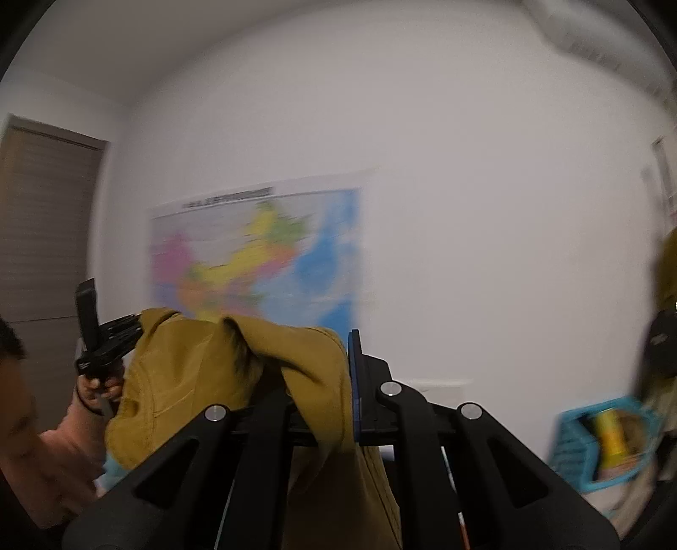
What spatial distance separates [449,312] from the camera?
62.2cm

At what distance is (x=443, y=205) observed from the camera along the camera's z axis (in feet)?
2.054

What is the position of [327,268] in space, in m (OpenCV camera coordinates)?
(-0.022, -0.021, 0.714)

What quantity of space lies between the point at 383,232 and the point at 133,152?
1.619 meters

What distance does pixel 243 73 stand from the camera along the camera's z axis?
0.854 m

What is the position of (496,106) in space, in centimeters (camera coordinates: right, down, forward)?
(50.3, -52.9, 57.1)

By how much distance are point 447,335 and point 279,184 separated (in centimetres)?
65.4

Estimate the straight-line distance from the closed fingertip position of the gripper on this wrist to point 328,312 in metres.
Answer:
0.586

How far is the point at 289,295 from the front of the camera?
74.7 cm

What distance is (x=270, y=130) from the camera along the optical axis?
2.579 feet

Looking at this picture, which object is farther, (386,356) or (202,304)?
(202,304)

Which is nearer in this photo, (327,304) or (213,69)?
(327,304)

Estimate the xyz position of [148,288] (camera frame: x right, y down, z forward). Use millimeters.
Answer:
(-873, 60, 988)

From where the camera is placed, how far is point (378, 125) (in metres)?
0.676

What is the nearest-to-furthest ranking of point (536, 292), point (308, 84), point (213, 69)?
point (536, 292) < point (308, 84) < point (213, 69)

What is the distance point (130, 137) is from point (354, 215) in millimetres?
1715

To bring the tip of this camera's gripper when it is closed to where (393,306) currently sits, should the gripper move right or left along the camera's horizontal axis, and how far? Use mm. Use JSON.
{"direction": "right", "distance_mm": 149}

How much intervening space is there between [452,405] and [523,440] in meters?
0.275

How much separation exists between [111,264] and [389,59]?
5.788 ft

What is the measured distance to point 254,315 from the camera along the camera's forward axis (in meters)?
0.784

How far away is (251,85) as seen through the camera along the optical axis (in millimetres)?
831

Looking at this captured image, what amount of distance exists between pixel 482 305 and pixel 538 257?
0.217 meters

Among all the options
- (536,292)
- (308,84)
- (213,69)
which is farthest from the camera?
(213,69)

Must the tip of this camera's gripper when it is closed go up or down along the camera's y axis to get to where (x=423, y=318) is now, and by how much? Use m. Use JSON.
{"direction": "down", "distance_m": 0.073}

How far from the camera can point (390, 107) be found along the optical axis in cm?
66.6

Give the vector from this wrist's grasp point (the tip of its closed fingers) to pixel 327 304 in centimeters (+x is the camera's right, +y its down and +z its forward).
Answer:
(-2.4, 4.3, 58.3)

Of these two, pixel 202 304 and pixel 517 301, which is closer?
pixel 517 301
